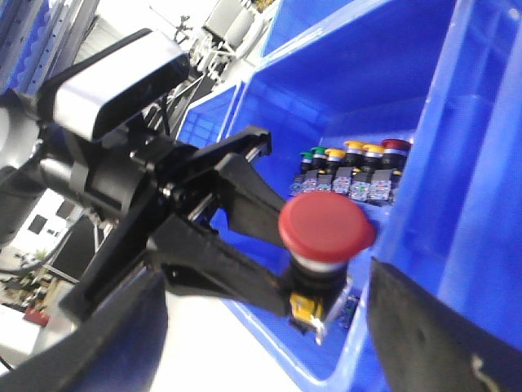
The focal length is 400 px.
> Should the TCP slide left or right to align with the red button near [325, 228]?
right
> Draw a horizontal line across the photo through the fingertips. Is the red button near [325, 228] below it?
no
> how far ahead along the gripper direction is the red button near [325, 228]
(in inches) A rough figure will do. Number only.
2
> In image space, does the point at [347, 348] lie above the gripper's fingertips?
no
